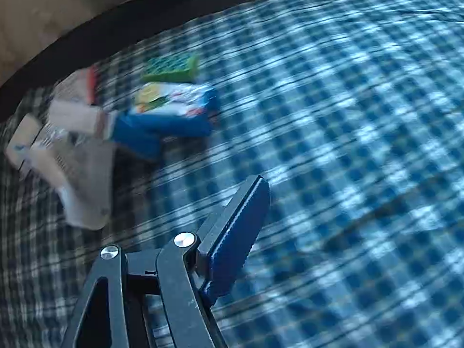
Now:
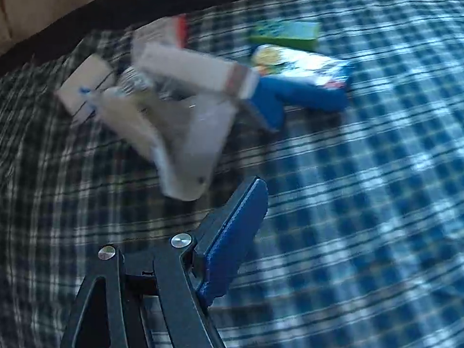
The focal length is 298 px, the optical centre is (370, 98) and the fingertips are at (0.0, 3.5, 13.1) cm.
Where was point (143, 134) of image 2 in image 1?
[58, 179]
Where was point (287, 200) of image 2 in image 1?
[164, 221]
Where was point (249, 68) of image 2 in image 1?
[109, 112]
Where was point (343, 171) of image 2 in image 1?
[206, 192]
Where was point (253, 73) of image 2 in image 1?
[112, 115]
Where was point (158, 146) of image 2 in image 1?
[65, 188]
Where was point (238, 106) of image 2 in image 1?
[114, 144]
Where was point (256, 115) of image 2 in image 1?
[128, 151]
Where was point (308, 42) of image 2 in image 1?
[187, 72]
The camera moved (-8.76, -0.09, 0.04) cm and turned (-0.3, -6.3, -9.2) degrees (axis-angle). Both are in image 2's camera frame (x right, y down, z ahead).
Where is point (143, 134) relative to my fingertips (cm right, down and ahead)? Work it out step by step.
In image 1: (58, 179)
Lens distortion: too large to triangulate
Depth by eye ~ 15.0 cm
Right of the camera ~ -14.7 cm
Down from the camera ~ 2.3 cm
Offset = (right, down, depth) - fingertips = (-14.7, 2.3, 15.0) - (0.0, 3.5, 13.1) = (-14.7, -1.2, 1.9) cm
Between the fingers? no
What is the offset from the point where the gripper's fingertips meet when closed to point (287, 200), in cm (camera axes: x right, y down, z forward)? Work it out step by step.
In image 1: (164, 221)
Lens distortion: too large to triangulate
Depth by eye ~ 17.6 cm
Right of the camera ~ -5.2 cm
Down from the camera ~ 6.5 cm
Offset = (right, down, depth) - fingertips = (-5.2, 6.5, 17.6) - (0.0, 3.5, 13.1) = (-5.2, 3.0, 4.5) cm
Between the fingers? no
